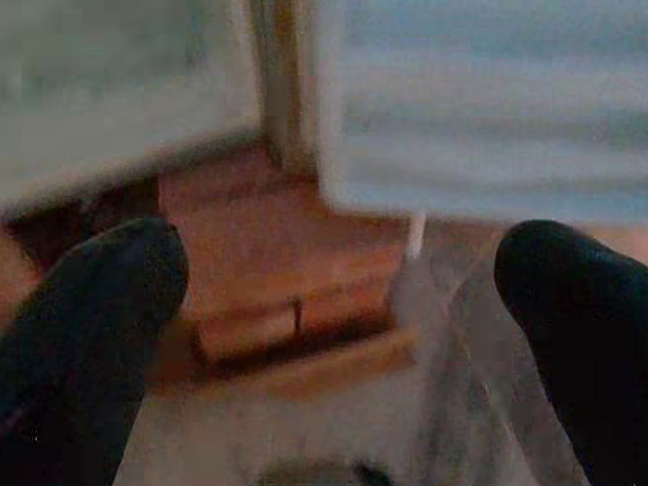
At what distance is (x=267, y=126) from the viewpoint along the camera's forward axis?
0.442 metres

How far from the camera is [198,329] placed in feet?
1.535

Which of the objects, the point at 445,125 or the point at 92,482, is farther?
the point at 445,125

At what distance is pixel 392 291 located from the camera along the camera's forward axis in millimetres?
520

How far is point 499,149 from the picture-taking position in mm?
289

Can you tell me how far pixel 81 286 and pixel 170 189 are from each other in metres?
0.403

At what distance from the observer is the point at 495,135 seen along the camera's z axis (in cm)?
28.2

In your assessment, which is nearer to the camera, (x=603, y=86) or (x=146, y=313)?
(x=146, y=313)

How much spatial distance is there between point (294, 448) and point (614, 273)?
0.511 meters

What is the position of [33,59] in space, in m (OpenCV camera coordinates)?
(-0.245, -0.155, 0.423)

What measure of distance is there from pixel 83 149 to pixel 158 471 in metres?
0.323

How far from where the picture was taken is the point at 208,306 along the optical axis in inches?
17.36

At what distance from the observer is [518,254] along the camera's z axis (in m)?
0.098

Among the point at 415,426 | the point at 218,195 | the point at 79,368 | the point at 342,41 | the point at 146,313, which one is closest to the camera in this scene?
the point at 79,368

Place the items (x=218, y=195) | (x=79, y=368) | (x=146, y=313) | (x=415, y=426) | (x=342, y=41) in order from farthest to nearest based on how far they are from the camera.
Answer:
1. (x=415, y=426)
2. (x=218, y=195)
3. (x=342, y=41)
4. (x=146, y=313)
5. (x=79, y=368)

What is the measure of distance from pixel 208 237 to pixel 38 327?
377 mm

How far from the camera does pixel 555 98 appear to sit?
0.266m

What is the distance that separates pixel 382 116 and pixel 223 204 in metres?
0.213

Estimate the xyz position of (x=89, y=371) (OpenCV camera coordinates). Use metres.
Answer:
(-0.029, 0.016, 0.065)

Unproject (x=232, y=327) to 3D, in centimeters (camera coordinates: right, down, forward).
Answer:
(-8.4, 7.7, 47.8)

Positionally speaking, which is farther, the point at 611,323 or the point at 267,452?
the point at 267,452

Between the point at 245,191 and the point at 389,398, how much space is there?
0.277 meters

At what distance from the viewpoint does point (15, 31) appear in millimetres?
400
